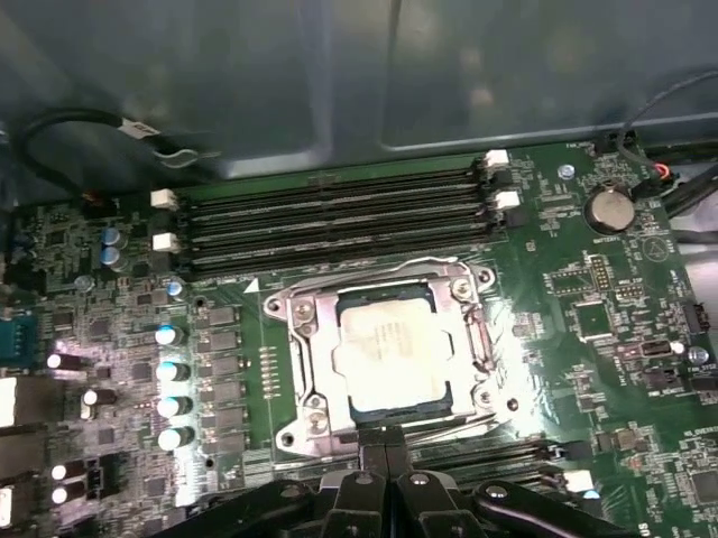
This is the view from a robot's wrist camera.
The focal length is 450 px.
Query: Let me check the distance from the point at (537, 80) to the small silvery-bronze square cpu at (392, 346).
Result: 4.8in.
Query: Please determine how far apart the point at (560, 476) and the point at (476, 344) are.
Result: 2.3in.
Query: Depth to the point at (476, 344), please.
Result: 7.4in.
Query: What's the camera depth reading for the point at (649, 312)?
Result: 7.9in.
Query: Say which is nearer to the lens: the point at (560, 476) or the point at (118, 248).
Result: The point at (560, 476).
